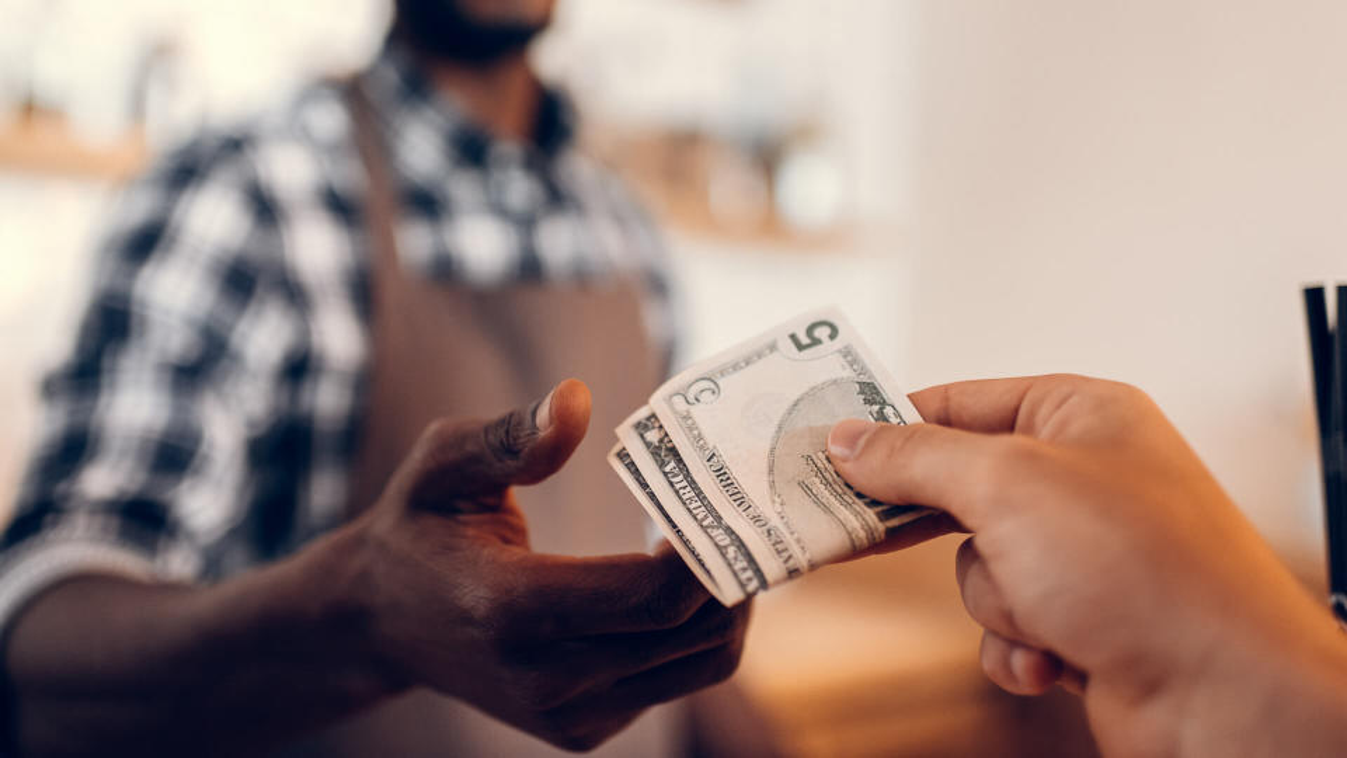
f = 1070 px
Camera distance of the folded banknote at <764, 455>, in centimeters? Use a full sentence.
Seen from the camera, the folded banknote at <764, 455> lies at a depth of 34.2 cm.
